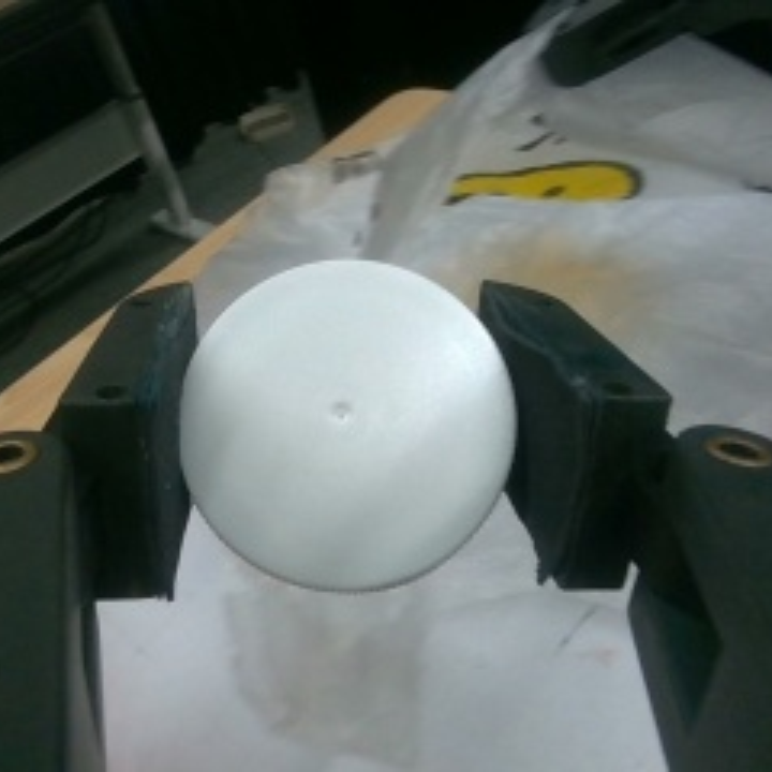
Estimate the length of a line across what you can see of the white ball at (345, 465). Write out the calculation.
True size ≈ 4.3 cm
Edge pixels: (345, 262), (345, 590)
Size in the image = 590 - 262 = 328 px
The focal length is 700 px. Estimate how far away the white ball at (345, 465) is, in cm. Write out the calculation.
Distance = focal length · true size / size in the image = 700 · 4.3 / 328 = 9.2 cm
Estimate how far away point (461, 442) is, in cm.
8.8
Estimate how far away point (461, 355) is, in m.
0.090
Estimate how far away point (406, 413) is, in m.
0.087
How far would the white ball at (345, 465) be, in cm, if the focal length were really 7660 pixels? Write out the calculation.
Distance = focal length · true size / size in the image = 7660 · 4.3 / 328 = 100.4 cm
